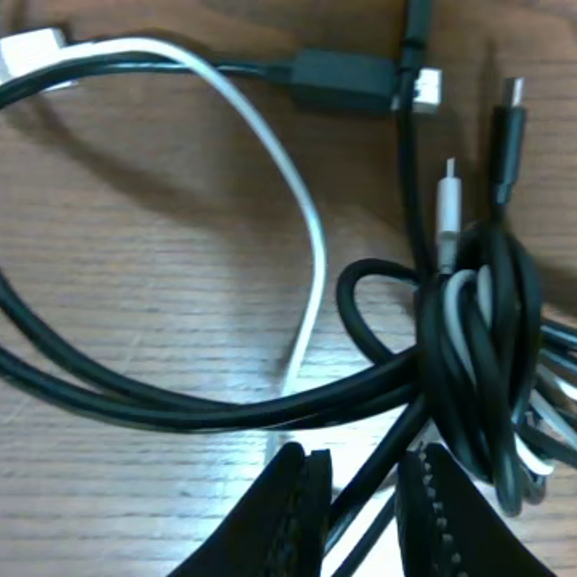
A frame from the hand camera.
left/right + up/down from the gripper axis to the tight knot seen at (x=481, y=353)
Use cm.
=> It's 2.2 centimeters to the right and 2.0 centimeters up.
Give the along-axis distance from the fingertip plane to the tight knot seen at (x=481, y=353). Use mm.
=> Something like 9 millimeters.
